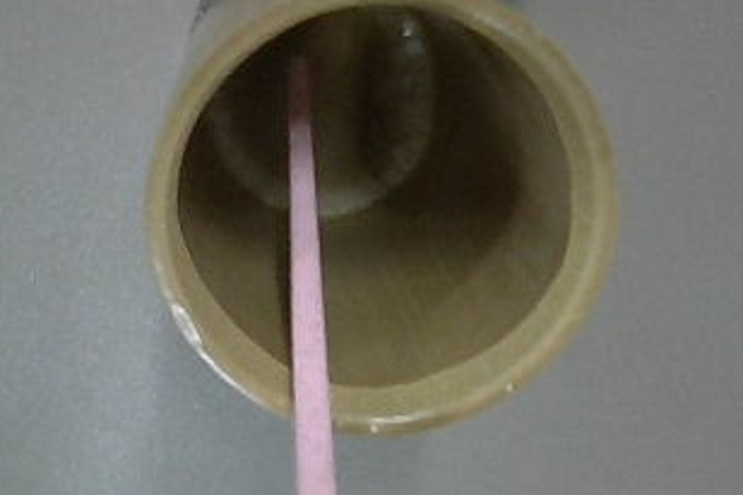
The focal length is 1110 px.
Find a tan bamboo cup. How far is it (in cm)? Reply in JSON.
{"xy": [465, 157], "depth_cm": 27.6}
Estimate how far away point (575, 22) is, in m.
0.306
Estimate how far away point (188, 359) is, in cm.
33.4
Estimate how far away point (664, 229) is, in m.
0.323
